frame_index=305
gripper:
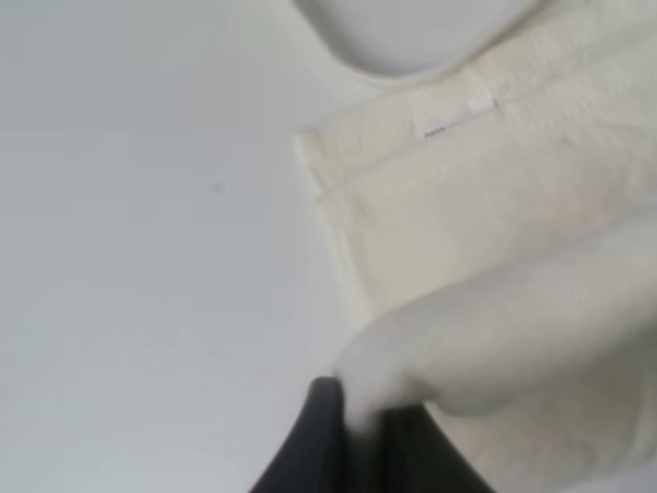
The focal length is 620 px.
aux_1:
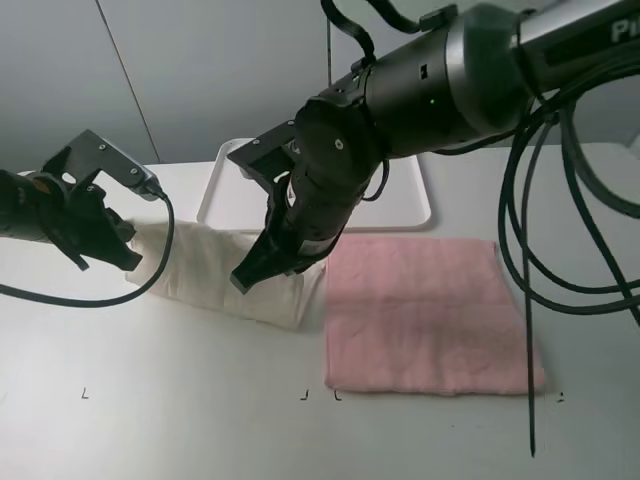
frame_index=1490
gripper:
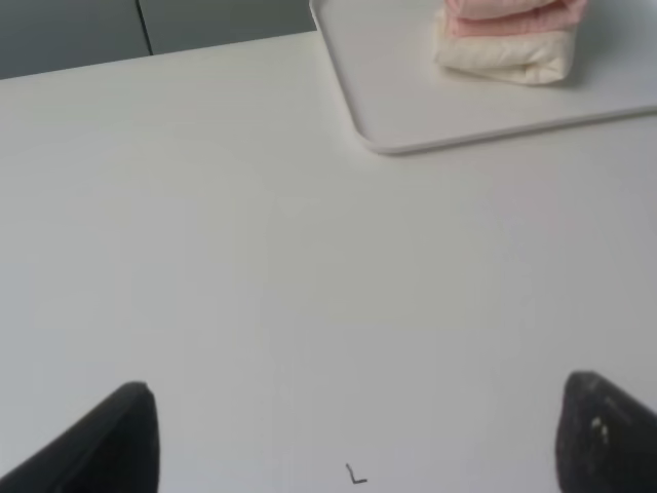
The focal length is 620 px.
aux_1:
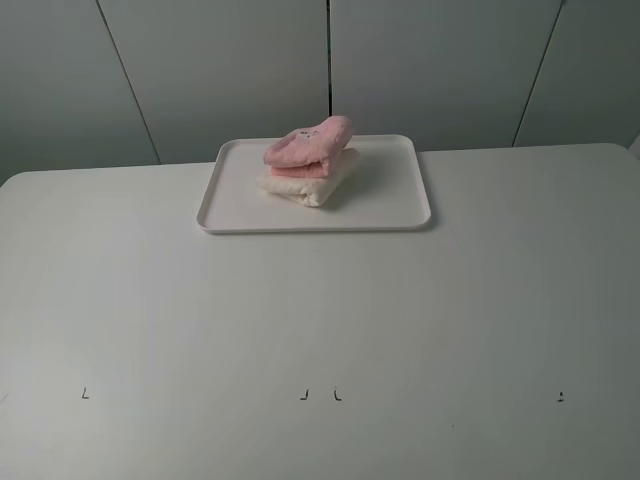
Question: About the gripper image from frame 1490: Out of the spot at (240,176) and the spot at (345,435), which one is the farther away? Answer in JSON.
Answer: {"answer": "spot at (240,176)"}

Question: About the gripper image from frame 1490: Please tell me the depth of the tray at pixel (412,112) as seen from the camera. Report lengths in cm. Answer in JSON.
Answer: {"answer_cm": 58.9}

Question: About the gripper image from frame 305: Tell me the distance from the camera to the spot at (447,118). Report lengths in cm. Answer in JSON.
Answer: {"answer_cm": 22.0}

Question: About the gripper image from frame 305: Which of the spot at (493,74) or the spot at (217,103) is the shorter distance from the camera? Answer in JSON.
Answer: {"answer": "spot at (493,74)"}

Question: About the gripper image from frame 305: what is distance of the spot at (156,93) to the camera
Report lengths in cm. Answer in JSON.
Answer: {"answer_cm": 26.2}

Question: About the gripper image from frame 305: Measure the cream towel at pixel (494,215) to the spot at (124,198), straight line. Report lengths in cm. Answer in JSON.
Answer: {"answer_cm": 14.8}

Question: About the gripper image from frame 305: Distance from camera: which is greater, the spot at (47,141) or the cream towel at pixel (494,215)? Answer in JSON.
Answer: {"answer": "spot at (47,141)"}

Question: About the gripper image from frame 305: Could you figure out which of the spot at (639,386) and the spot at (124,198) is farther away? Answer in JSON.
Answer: {"answer": "spot at (124,198)"}

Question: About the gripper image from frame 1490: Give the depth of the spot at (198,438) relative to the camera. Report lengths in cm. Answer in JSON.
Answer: {"answer_cm": 39.9}

